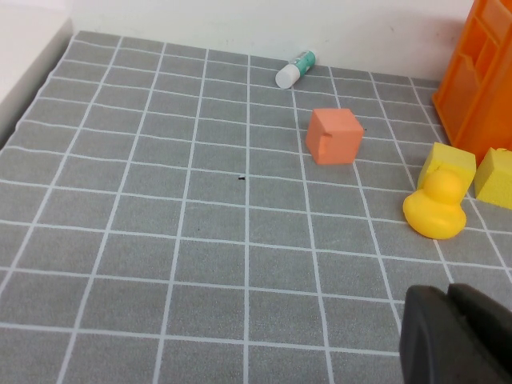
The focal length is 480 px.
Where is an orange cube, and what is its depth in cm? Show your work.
Pixel: (333, 135)
Opposite edges: (306, 136), (362, 136)
Span in the image = 362 - 306 = 56 px
True span ~ 5.2 cm
Distance = focal length * true span / span in the image = 480 * 5.2 / 56 = 44.6 cm
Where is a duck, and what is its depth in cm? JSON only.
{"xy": [436, 210], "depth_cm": 37.9}
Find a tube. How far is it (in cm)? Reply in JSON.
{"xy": [294, 70], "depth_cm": 53.7}
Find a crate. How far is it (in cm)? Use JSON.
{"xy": [480, 79], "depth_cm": 44.8}
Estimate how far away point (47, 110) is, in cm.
45.1
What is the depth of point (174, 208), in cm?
37.5
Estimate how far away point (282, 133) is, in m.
0.475
